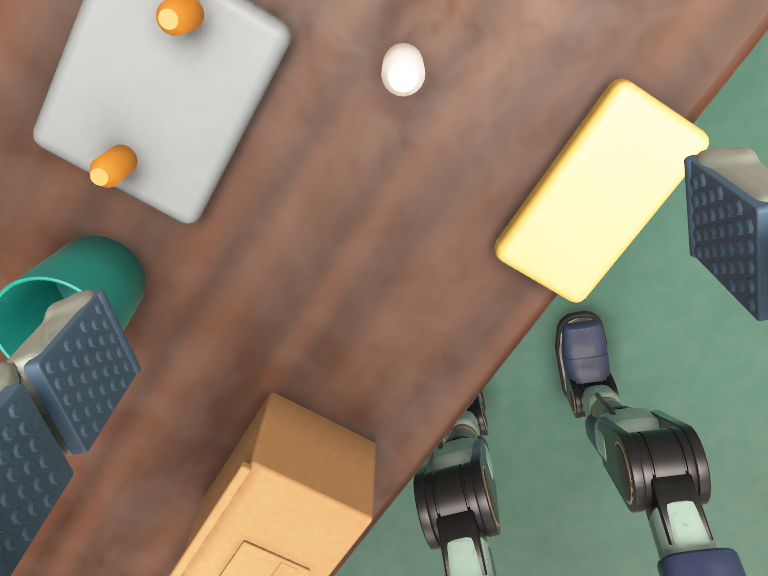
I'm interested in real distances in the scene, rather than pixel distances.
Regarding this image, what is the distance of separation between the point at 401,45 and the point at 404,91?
1.54 inches

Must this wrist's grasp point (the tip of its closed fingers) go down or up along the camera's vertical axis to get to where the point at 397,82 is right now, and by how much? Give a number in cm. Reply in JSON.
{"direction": "up", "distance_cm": 10.5}

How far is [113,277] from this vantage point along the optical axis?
17.05 inches

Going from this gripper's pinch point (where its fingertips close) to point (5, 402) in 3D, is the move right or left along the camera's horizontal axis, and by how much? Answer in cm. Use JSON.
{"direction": "left", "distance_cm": 7.2}

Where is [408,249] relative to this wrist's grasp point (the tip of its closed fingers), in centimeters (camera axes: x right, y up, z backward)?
(1.5, 2.1, -29.8)

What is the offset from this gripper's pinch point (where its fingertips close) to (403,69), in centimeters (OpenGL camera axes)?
(0.9, 11.1, -20.5)

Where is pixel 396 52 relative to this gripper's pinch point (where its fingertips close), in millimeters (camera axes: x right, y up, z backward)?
(5, 122, -210)

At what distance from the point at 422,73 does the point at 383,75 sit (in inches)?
0.83

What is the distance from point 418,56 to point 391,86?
0.96 inches

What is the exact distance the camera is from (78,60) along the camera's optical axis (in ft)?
1.322

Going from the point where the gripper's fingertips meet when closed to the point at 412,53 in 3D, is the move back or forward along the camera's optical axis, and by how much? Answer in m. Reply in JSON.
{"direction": "forward", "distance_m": 0.211}

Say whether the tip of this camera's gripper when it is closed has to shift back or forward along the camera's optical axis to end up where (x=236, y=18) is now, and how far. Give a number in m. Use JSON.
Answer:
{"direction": "forward", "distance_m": 0.221}

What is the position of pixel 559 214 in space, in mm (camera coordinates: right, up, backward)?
(107, 45, -432)

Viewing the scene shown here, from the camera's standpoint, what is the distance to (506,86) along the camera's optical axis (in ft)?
1.383

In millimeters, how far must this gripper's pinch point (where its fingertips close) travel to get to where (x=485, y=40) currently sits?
284

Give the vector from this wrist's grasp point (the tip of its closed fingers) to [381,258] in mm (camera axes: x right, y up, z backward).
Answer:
(-3, 15, -301)

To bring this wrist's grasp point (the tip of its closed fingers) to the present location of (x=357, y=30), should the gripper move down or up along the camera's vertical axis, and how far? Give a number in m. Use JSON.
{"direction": "up", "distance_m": 0.145}

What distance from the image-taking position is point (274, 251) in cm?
47.1

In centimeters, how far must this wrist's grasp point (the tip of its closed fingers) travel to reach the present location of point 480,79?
28.2

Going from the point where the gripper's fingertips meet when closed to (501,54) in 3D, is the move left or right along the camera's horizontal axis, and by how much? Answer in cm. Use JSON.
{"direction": "right", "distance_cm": 6.7}
